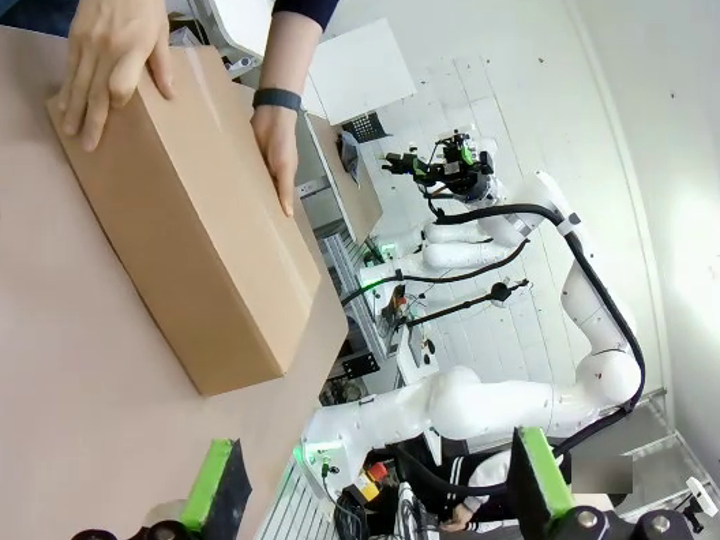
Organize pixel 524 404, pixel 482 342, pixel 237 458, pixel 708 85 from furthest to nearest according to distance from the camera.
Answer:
pixel 482 342, pixel 708 85, pixel 524 404, pixel 237 458

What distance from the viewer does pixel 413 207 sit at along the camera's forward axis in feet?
11.18

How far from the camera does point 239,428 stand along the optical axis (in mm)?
543

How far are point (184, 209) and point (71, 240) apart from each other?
0.348 feet

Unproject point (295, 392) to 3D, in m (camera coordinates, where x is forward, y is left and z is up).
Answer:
(0.728, 0.097, -0.184)

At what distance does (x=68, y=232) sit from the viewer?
37.9cm

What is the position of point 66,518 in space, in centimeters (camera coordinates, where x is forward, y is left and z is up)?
(27.2, 20.5, -17.3)

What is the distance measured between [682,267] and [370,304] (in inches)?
91.95

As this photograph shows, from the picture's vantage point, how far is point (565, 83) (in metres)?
3.08

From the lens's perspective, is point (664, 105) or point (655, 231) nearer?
point (664, 105)

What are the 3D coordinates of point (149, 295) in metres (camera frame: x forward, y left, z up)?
(0.452, 0.205, -0.023)

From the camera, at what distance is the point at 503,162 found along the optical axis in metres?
3.32

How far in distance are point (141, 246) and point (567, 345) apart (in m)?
3.64

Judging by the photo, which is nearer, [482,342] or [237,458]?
[237,458]

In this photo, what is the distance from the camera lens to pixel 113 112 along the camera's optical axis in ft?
1.26

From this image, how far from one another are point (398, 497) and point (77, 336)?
1.01 metres

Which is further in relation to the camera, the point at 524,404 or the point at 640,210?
the point at 640,210

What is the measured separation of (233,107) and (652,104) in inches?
113.62

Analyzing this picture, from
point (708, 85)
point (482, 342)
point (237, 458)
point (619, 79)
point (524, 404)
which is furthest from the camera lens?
point (482, 342)

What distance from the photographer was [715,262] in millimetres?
2456

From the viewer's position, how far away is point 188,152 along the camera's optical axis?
0.43 metres

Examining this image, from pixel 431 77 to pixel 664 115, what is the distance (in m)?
1.56

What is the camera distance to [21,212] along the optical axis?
12.98 inches
